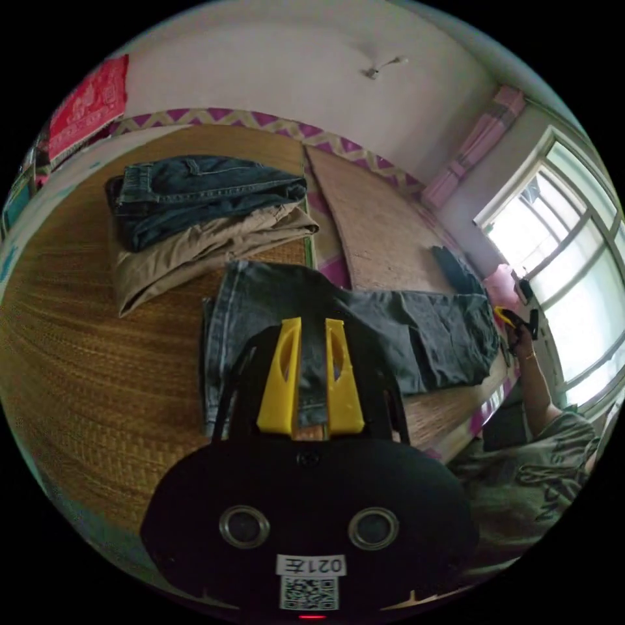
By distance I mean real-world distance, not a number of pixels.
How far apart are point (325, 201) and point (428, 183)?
2.62m

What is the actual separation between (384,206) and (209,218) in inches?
49.65

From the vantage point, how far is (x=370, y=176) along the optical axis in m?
1.66

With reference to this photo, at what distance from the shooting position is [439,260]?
1.01m

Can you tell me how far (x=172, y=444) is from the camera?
186 mm

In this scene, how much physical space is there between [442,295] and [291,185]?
756 mm

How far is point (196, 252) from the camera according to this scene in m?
0.30

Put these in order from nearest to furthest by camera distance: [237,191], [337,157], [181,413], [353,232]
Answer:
[181,413] → [237,191] → [353,232] → [337,157]

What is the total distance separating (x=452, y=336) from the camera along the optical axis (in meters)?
0.61

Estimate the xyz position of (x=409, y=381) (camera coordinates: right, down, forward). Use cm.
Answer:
(23.5, 16.0, 41.7)

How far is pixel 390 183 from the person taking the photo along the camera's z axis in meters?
2.00

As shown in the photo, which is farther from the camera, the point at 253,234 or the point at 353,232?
the point at 353,232

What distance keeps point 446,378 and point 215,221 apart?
0.77 m

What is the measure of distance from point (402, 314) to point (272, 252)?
0.42 metres

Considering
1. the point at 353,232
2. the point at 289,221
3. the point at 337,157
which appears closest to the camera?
the point at 289,221

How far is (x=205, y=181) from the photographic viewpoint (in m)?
0.31

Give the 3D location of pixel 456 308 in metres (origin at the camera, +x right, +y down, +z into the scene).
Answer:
(0.663, -0.042, 0.727)

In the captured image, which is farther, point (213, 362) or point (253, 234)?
point (253, 234)

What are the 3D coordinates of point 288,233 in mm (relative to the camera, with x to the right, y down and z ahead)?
(-76, -232, 474)

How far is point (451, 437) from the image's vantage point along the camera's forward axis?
1.325ft

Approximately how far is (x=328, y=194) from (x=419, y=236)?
2.476 ft

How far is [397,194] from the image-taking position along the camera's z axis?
67.51 inches

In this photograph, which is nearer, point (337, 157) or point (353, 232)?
point (353, 232)
